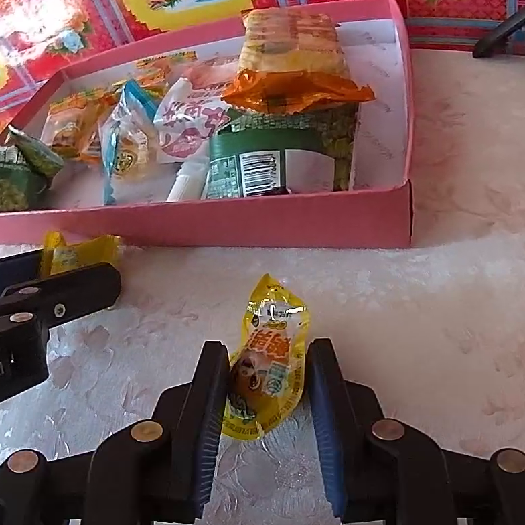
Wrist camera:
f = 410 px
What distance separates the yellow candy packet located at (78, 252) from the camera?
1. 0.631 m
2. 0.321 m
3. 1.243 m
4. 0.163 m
4
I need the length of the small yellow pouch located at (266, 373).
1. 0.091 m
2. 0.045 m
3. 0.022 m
2
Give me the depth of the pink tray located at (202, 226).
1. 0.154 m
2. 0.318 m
1
